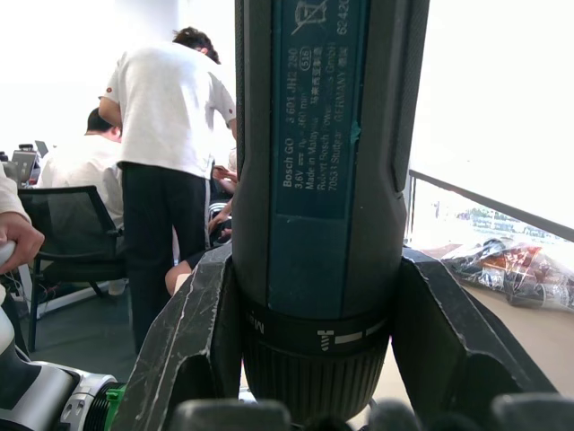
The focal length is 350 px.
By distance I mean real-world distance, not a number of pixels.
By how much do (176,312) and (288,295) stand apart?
0.83 inches

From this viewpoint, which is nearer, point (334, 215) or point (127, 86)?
point (334, 215)

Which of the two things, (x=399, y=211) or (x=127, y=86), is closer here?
(x=399, y=211)

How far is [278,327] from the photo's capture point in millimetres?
72

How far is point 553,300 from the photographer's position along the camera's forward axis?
541mm

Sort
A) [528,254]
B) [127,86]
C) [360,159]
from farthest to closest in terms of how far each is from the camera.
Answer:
[127,86], [528,254], [360,159]

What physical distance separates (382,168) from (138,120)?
1.29 meters

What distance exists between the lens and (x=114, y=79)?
4.231 feet

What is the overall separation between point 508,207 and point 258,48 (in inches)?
40.47

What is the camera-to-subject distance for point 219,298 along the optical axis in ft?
0.21

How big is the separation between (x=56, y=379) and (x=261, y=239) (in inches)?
12.63

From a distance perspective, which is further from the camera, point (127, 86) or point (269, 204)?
point (127, 86)

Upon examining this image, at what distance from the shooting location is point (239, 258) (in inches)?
2.88

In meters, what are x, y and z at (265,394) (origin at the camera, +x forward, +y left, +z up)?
(0.085, 0.005, -0.043)

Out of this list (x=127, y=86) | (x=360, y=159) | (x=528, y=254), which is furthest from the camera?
(x=127, y=86)

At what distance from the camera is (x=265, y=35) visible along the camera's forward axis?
0.06m

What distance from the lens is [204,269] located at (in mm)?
76

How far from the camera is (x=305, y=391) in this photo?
78mm

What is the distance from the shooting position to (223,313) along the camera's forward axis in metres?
0.07

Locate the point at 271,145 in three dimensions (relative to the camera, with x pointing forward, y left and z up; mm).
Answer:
(62, 3, 12)

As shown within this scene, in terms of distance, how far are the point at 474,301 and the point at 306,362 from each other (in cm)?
3.5

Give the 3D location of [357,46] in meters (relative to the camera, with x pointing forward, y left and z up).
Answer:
(0.057, -0.011, 0.027)
